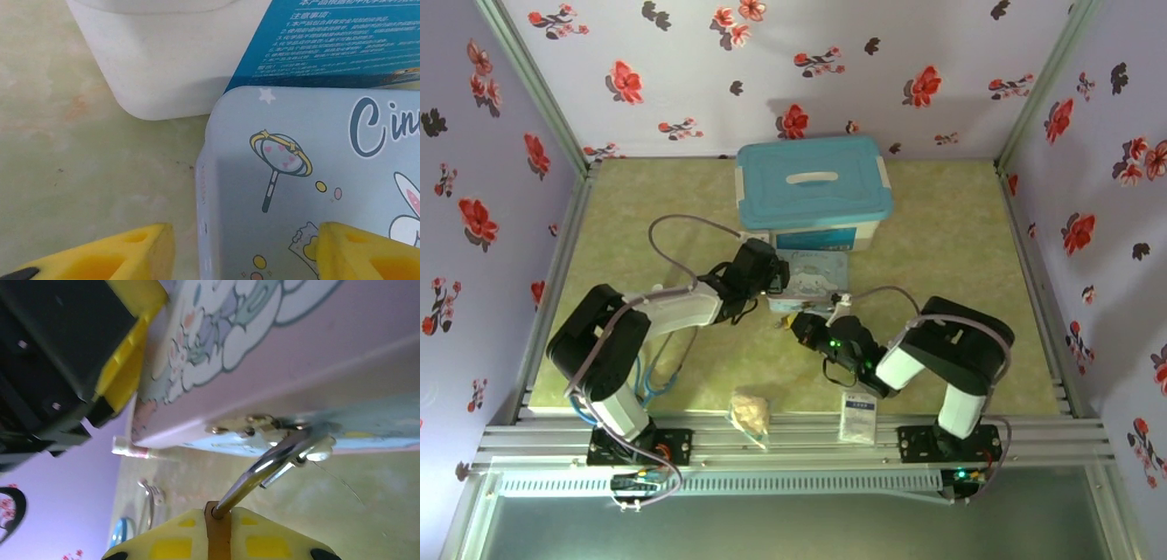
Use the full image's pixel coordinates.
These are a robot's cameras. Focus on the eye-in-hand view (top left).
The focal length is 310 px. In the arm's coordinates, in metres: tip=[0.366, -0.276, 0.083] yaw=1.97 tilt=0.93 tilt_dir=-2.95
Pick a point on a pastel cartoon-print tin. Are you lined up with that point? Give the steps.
Pastel cartoon-print tin: pixel (343, 194)
Where the gripper would land if it went straight down: (245, 218)
Gap right in the image ≈ 0.033 m
Gap up in the image ≈ 0.008 m
Image right, in the arm's axes = (cos(yaw), sin(yaw)) = (cos(1.97), sin(1.97)) = (-0.389, 0.921)
Image up, in the arm's axes = (-sin(yaw), cos(yaw)) = (-0.921, -0.389)
Move = gap right × image right + gap up × image up = 0.033 × (-0.389, 0.921) + 0.008 × (-0.921, -0.389) = (-0.020, 0.027) m
New position = tip + move = (0.366, -0.276) + (-0.020, 0.027) = (0.346, -0.249) m
Length of the move = √((-0.020)² + 0.027²) = 0.034 m
Lined up (within 0.02 m)? 0.034 ≥ 0.02, so no
